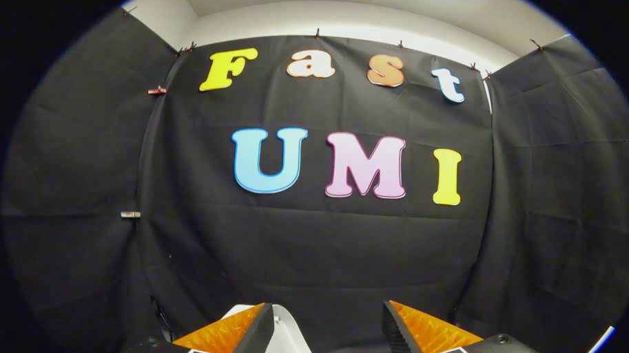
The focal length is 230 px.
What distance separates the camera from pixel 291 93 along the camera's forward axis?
0.98 meters

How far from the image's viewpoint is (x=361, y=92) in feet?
3.27

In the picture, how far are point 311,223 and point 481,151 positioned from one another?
98.4 cm

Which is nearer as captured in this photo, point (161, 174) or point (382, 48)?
point (161, 174)

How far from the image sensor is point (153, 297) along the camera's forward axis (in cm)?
81.9

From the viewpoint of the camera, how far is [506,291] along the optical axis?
2.120 ft

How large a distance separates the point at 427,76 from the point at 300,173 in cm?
94.0

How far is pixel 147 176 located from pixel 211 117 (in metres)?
0.46

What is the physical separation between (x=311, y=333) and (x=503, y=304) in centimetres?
99.8

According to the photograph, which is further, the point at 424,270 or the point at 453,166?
the point at 453,166

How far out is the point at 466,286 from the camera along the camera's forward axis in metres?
0.86

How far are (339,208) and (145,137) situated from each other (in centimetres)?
105.7

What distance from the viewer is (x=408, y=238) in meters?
0.88

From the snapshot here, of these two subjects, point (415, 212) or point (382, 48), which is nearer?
point (415, 212)

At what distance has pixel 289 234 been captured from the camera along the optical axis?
0.88m

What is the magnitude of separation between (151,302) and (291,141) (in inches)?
48.97

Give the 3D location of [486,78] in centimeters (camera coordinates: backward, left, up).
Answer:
(-103.3, -109.0, 83.3)

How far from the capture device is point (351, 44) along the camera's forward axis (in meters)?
1.06

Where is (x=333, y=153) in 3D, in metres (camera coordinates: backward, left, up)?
(-0.939, -0.079, 0.110)

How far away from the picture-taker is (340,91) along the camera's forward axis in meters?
0.99

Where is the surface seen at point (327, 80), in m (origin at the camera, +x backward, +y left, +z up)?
(-1.002, -0.053, 0.540)
